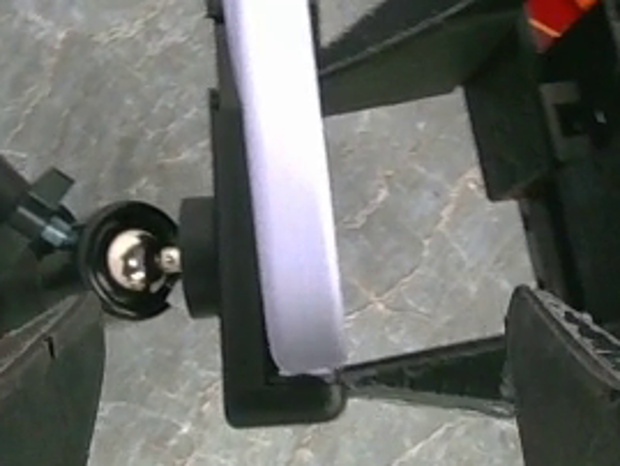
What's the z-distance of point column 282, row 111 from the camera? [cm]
Somewhere near 14.4 cm.

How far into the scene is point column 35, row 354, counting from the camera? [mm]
Estimated at 116 mm.

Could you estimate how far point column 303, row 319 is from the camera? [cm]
Roughly 14.9 cm.

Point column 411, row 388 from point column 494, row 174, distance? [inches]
~2.9 in

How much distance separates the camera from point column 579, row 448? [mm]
Approximately 111 mm.

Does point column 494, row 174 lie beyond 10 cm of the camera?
Yes.

